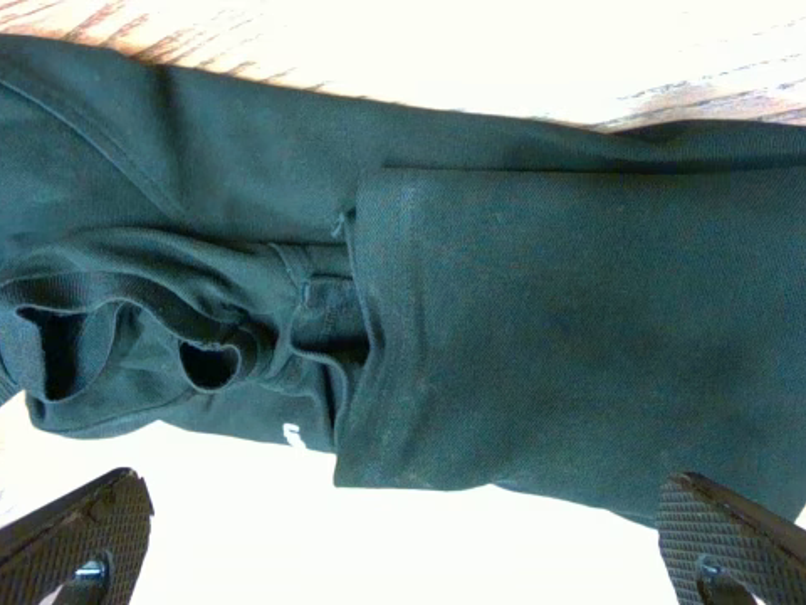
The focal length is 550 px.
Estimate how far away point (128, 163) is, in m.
0.225
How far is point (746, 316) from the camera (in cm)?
19.1
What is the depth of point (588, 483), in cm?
22.1
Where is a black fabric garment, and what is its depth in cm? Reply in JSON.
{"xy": [548, 310], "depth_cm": 20.3}
